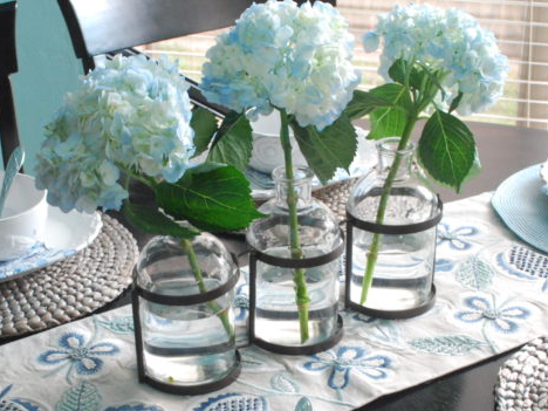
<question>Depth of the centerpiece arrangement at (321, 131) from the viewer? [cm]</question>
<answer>Around 199 cm</answer>
